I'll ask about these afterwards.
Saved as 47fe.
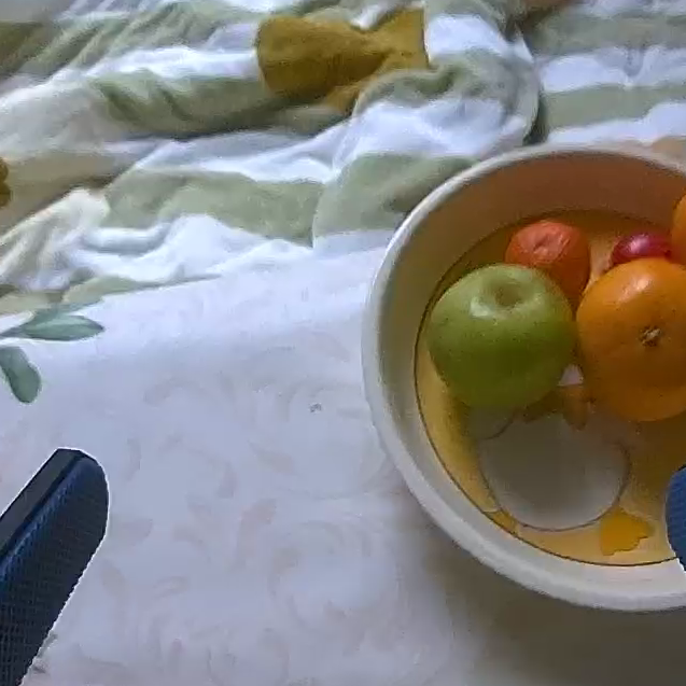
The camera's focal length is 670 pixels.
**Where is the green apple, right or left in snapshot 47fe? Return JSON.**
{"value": "right"}

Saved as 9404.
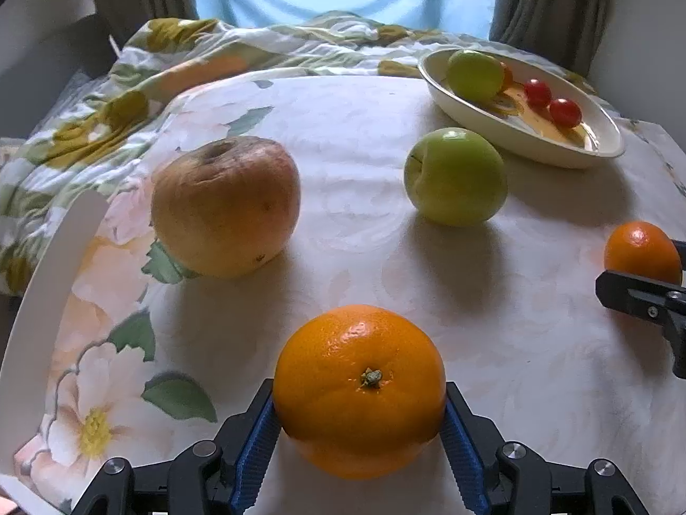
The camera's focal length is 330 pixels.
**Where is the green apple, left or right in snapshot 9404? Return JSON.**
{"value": "right"}

